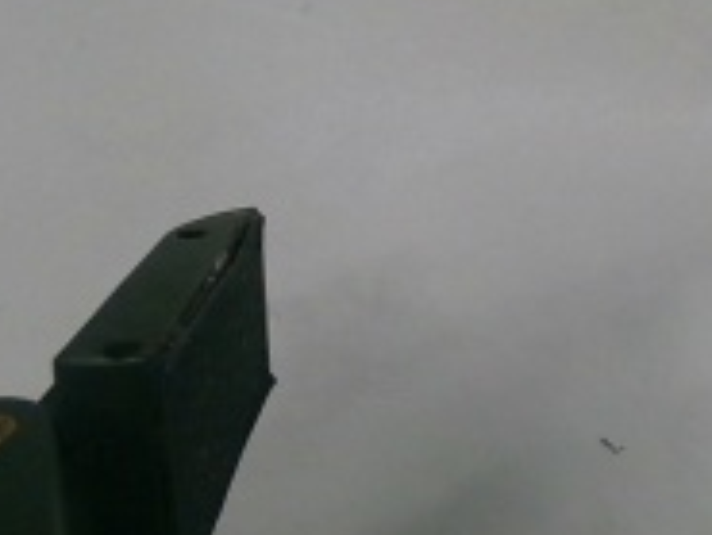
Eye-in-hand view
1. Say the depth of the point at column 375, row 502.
The scene depth at the point at column 375, row 502 is 13.5 centimetres.
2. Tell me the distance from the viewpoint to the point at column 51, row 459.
The distance from the camera to the point at column 51, row 459 is 6.6 centimetres.
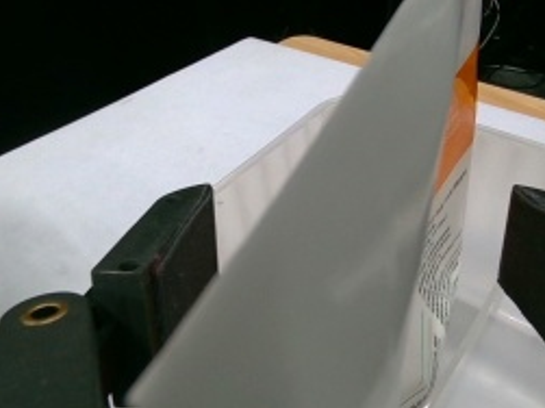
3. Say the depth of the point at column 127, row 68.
The scene depth at the point at column 127, row 68 is 103.8 centimetres.
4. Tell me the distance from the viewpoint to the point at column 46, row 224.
The distance from the camera to the point at column 46, row 224 is 30.2 centimetres.
